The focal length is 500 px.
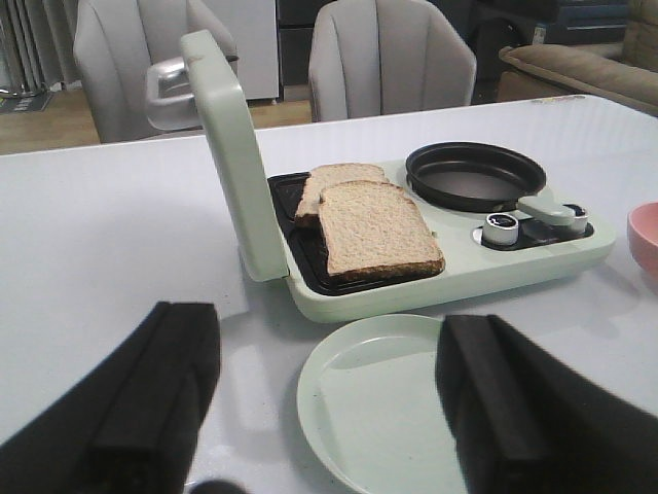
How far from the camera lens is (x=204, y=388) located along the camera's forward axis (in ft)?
0.327

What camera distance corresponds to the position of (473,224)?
0.539 meters

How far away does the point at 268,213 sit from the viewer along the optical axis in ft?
1.206

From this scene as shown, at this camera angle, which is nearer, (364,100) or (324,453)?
(324,453)

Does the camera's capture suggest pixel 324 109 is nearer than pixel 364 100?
Yes

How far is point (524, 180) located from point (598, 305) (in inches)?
6.92

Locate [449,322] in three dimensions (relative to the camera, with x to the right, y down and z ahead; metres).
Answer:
(0.025, 0.020, 0.105)

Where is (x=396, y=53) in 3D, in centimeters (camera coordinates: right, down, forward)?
(18.9, -48.7, 144.1)

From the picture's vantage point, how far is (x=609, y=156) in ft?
2.769

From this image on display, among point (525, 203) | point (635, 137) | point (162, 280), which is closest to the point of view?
point (525, 203)

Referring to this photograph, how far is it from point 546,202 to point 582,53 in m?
1.462

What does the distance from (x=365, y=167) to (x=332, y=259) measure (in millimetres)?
200

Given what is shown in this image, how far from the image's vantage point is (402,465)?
360mm

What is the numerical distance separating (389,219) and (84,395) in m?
0.435

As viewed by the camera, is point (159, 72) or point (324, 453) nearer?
point (324, 453)

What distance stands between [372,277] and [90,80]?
4.381ft

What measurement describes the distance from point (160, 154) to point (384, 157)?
371mm

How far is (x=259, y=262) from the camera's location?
387mm

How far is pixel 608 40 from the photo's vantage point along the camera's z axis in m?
1.992

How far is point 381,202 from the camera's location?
52.3 cm

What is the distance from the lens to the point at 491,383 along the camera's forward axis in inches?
3.43

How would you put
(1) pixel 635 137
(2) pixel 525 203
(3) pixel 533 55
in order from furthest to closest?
1. (3) pixel 533 55
2. (1) pixel 635 137
3. (2) pixel 525 203

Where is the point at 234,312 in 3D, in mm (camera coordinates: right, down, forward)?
(-94, 88, 501)
